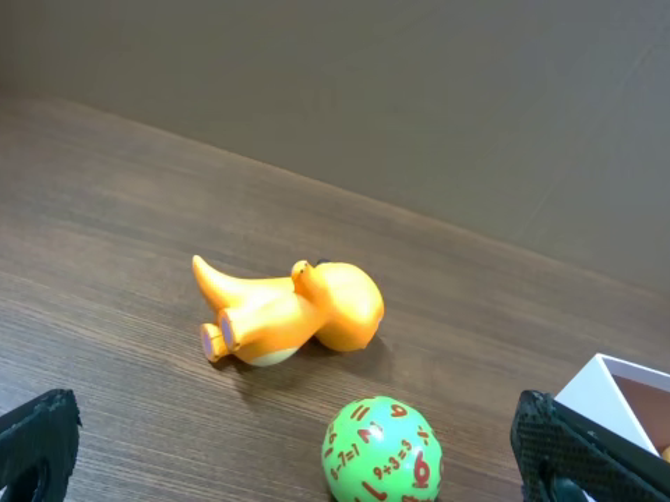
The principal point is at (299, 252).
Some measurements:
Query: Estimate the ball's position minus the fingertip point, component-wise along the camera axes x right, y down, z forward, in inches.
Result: [1.6, 2.6, 5.2]
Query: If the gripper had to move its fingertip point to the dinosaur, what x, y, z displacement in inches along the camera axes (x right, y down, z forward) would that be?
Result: [-0.2, 0.3, 8.0]
